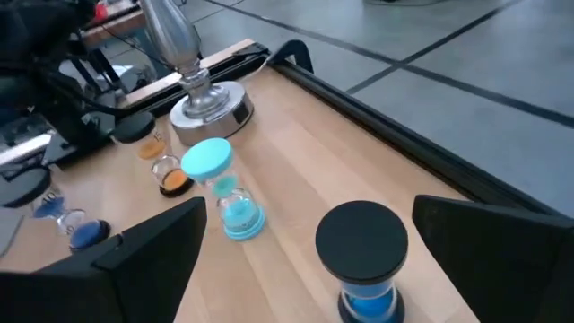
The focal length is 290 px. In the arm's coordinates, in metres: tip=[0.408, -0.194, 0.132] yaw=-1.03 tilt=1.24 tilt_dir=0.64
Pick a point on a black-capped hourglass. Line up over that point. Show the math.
Black-capped hourglass: at (363, 237)
Spot straight below the gripper: (336, 273)
Offset right in the image ~ 0.017 m
Offset up in the image ~ 0.017 m
Image right, in the arm's axes = (cos(yaw), sin(yaw)) = (cos(-1.03), sin(-1.03)) = (0.515, -0.857)
Image up, in the arm's axes = (-sin(yaw), cos(yaw)) = (0.857, 0.515)
Move = offset right * image right + offset up * image up = 0.017 * (0.515, -0.857) + 0.017 * (0.857, 0.515) = (0.023, -0.006) m
Target = tip + move = (0.408, -0.194) + (0.023, -0.006) = (0.431, -0.200) m
Distance to move = sqrt(0.023**2 + (-0.006)**2) = 0.024 m
Lined up before moving (within 0.02 m)? 0.024 >= 0.02, so no
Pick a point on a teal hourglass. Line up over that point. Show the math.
Teal hourglass: at (225, 190)
Spot straight below the gripper: (336, 273)
Offset right in the image ~ -0.092 m
Offset up in the image ~ 0.110 m
Image right, in the arm's axes = (cos(yaw), sin(yaw)) = (cos(-1.03), sin(-1.03)) = (0.515, -0.857)
Image up, in the arm's axes = (-sin(yaw), cos(yaw)) = (0.857, 0.515)
Move = offset right * image right + offset up * image up = -0.092 * (0.515, -0.857) + 0.110 * (0.857, 0.515) = (0.047, 0.135) m
Target = tip + move = (0.408, -0.194) + (0.047, 0.135) = (0.455, -0.059) m
Distance to move = sqrt(0.047**2 + 0.135**2) = 0.143 m
Lined up before moving (within 0.02 m)? 0.143 >= 0.02, so no
